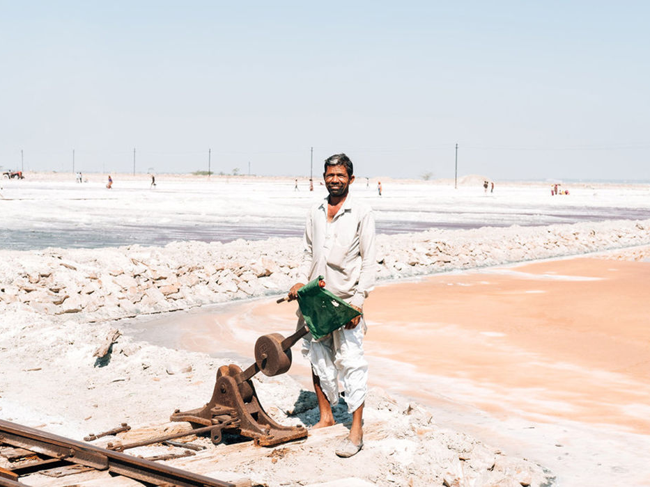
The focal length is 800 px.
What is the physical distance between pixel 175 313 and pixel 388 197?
4501 cm

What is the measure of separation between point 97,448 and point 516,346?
18.5 ft

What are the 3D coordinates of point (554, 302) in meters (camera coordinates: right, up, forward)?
(3.52, -0.91, 12.26)

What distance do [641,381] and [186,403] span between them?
169 inches

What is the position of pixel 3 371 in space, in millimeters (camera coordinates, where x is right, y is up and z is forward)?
(-3113, -1236, 7775)

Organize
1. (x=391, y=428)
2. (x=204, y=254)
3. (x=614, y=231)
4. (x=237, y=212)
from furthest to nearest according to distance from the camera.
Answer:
(x=237, y=212)
(x=614, y=231)
(x=204, y=254)
(x=391, y=428)

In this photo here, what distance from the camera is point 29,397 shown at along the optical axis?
6789 mm

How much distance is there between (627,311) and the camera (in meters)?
11.5

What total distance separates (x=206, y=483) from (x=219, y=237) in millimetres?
18517

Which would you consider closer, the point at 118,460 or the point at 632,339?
the point at 118,460

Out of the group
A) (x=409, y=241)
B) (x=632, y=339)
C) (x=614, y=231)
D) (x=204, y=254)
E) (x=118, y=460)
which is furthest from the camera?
(x=614, y=231)

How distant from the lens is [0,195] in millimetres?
39241

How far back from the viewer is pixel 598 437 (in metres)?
5.93

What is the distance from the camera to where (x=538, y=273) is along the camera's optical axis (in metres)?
16.6

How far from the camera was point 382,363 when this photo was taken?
27.1 ft

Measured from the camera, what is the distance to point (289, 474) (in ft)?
15.5

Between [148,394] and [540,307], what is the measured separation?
6918 mm

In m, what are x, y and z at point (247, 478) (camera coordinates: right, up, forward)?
(-0.44, -1.33, 4.53)

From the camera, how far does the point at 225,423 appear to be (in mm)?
5217

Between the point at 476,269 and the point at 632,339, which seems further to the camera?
the point at 476,269

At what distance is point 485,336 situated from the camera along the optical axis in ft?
31.6

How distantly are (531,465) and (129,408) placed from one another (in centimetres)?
312
